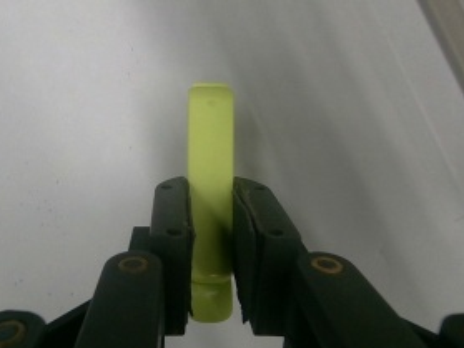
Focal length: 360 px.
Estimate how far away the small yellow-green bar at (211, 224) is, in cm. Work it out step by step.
Physical size ≈ 6.1 cm
Edges: (211, 84), (211, 322)
Apparent size = 322 - 84 = 238 px
Depth = focal length * physical size / apparent size = 360 * 6.1 / 238 = 9.2 cm
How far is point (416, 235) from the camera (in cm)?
12.6
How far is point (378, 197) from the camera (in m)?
0.127
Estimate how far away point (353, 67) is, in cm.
12.7
